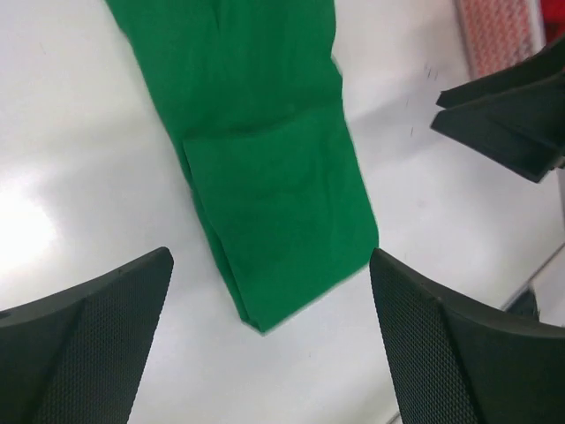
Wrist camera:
Tell me the distance between the camera and the point at (434, 24).
Approximately 44.0 cm.
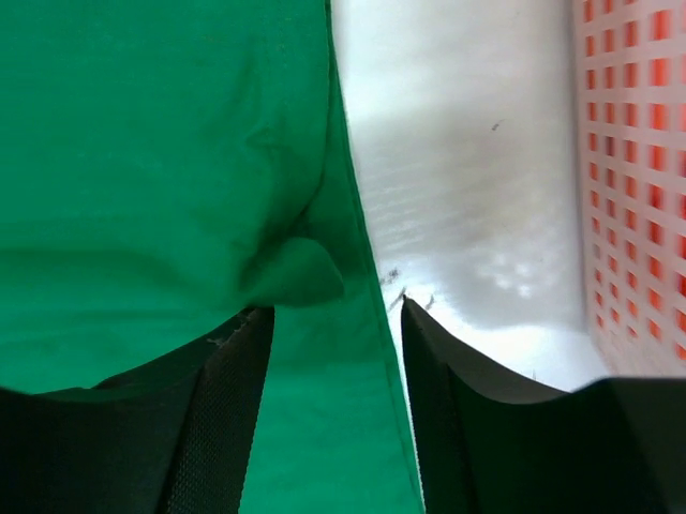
Tell me the distance between the camera and the point at (338, 148).
Approximately 15.9 cm.
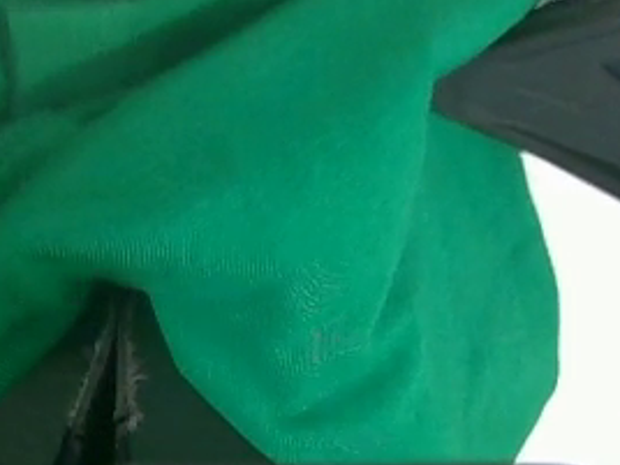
Tell me the distance between the camera and the point at (313, 378).
Approximately 17.1 cm.
